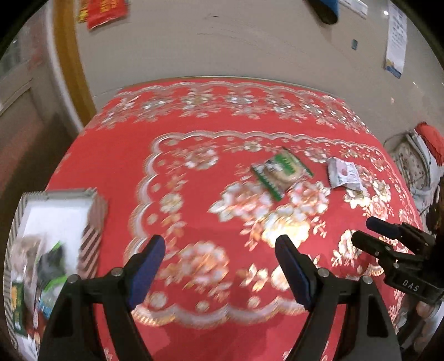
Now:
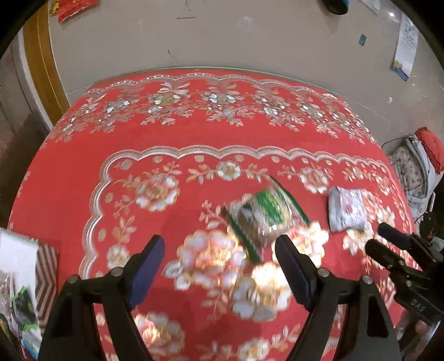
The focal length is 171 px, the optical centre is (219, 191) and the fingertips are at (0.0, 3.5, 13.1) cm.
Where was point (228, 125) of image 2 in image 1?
[248, 118]
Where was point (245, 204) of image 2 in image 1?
[268, 161]
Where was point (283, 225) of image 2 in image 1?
[296, 176]
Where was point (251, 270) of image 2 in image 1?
[276, 208]
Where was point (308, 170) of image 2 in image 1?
[310, 148]
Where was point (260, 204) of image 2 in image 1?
[278, 161]
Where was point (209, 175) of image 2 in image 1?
[239, 148]
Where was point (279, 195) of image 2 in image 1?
[291, 157]
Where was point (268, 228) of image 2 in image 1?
[285, 177]
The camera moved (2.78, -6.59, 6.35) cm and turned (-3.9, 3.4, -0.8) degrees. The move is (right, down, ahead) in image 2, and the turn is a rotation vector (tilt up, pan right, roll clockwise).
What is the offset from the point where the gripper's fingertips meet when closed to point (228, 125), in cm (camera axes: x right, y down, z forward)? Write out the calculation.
Match in image 1: (248, 118)
Lens distortion: too large to triangulate
Depth ≈ 24.5 cm
Right of the camera ≈ 1.4 cm
Down from the camera ≈ -9.9 cm
From the fingertips = (right, down, depth) - fingertips = (1.4, -9.9, 24.5) - (0.0, 3.5, 13.1) = (1.4, -13.4, 11.4) cm
Between the fingers? no
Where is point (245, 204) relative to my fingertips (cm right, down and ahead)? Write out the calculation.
Match in image 1: (268, 161)
Lens distortion: small
Without the rotation = (268, 161) rotated by (3.9, -3.4, 0.8) degrees = (258, 150)
Shift in y = 150 - 204 = -54 px
Pixels from centre = 150 - 191 = -41 px
Depth = (focal length * move down - pixels from centre * move ahead) / shift = (171 * (-6.59) - (-41) * 6.35) / (-54) = (-1126.89 - (-260.35)) / (-54) = -866.54 / (-54) = 16.0 cm
Right of the camera = (x - centre x) * depth / focal length = (245 - 219) * 16.0 / 171 = 2.4 cm
Down from the camera = (y - centre y) * depth / focal length = (204 - 191) * 16.0 / 171 = 1.2 cm
From the fingertips = (right, down, depth) - fingertips = (2.4, 1.2, 16.0) - (0.0, 3.5, 13.1) = (2.4, -2.3, 2.9) cm
Between the fingers? no
